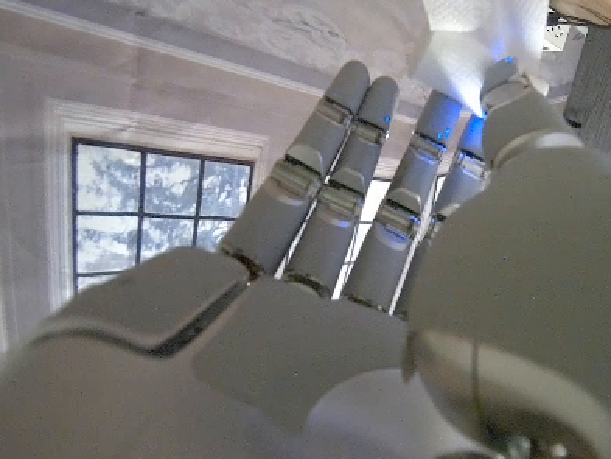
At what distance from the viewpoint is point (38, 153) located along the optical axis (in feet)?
1.223

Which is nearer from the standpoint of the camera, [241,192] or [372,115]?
[372,115]

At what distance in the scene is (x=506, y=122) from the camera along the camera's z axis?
0.271 ft

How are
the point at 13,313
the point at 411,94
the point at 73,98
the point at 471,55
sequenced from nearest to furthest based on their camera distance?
the point at 471,55 < the point at 73,98 < the point at 13,313 < the point at 411,94

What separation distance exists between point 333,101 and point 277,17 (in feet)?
1.106

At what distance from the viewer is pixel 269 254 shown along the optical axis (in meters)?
0.096

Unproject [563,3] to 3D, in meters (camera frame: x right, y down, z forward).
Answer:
(0.406, -0.332, 0.470)

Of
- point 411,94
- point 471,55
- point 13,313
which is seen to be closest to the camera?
point 471,55

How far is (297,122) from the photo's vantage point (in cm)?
45.1

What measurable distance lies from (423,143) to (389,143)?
421mm

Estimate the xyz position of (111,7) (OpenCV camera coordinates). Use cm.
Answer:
(-16.9, -18.6, 35.4)

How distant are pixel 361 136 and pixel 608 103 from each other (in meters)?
1.881

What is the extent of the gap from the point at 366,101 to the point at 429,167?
0.108ft

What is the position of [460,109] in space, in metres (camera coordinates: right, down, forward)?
(0.061, -0.044, 0.126)

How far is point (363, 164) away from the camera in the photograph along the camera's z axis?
4.70 inches

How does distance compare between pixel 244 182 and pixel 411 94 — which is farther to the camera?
pixel 411 94

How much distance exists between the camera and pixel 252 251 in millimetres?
95

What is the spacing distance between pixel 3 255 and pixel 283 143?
28.6 centimetres

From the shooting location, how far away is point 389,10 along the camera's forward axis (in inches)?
18.29

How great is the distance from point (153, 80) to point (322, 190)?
0.334 m

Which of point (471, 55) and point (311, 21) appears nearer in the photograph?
point (471, 55)

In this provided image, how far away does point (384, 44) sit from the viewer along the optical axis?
1.561 feet

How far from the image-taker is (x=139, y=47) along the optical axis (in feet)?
1.214
